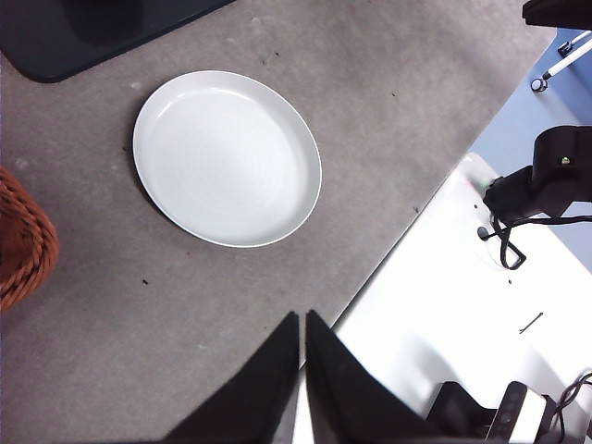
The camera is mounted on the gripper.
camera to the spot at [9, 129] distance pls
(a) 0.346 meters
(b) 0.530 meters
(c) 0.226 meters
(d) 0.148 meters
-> (a)
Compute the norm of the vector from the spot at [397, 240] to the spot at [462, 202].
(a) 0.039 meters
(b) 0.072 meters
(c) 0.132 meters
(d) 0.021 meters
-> (c)
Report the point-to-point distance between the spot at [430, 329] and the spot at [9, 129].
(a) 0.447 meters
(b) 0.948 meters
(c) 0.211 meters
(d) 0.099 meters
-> (a)
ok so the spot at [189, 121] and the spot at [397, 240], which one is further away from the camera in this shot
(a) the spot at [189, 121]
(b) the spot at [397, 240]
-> (b)
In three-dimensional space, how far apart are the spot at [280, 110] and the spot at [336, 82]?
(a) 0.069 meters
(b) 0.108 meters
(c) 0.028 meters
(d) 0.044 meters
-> (b)
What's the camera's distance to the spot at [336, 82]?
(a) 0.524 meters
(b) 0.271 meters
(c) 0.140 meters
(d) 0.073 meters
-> (a)
